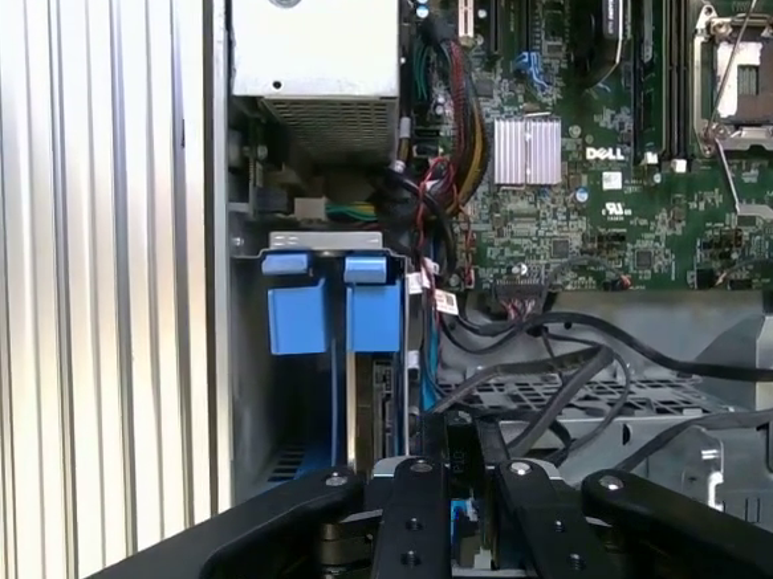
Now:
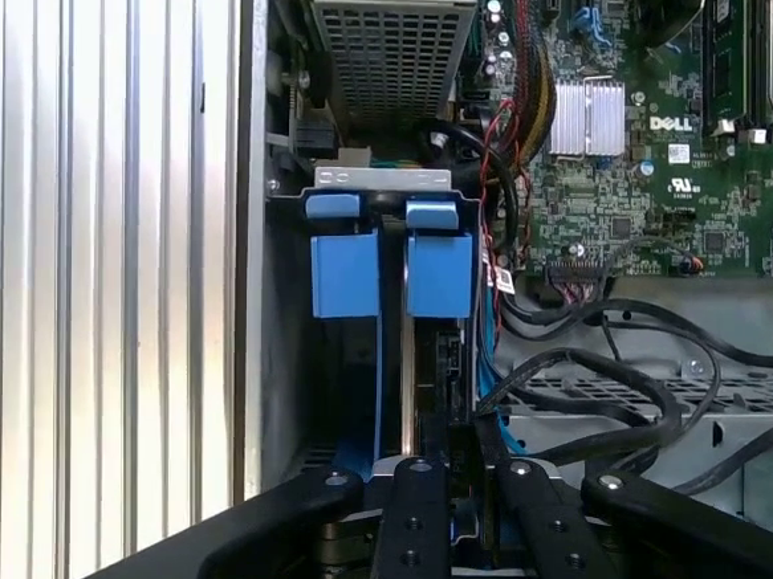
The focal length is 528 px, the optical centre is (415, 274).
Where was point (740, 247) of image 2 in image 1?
[667, 263]
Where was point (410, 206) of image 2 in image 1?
[348, 261]
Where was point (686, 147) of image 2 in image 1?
[618, 175]
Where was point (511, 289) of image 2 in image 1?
[454, 310]
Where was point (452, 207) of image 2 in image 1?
[383, 262]
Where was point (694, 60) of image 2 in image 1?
[625, 95]
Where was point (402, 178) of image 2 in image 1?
[341, 239]
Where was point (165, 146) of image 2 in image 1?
[149, 181]
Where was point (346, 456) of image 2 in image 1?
[312, 459]
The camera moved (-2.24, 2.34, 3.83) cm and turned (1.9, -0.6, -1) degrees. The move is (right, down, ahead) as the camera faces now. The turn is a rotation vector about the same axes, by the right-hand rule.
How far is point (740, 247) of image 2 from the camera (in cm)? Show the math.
Same point in image 1: (667, 263)
Lens distortion: small
Corrected for the turn = (667, 263) rotated by (-1.9, 0.6, 1) degrees = (674, 285)
Parallax in x = 674 − 740 = -66 px
Pixels from centre = 674 − 415 = 259 px
Depth = (focal length × move right − pixels from centre × move ahead) / parallax = (528 × (-2.24) − 259 × 3.83) / (-66) = (-1182.72 − 991.97) / (-66) = -2174.69 / (-66) = 32.9 cm
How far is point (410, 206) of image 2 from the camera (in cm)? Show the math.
Same point in image 1: (348, 261)
Lens distortion: small
Corrected for the turn = (348, 261) rotated by (-1.9, 0.6, 1) degrees = (354, 277)
Parallax in y = 277 − 206 = 71 px
Pixels from centre = 277 − 274 = 3 px
Depth = (focal length × move down − pixels from centre × move ahead) / parallax = (528 × 2.34 − 3 × 3.83) / 71 = (1235.52 − 11.49) / 71 = 1224.03 / 71 = 17.2 cm
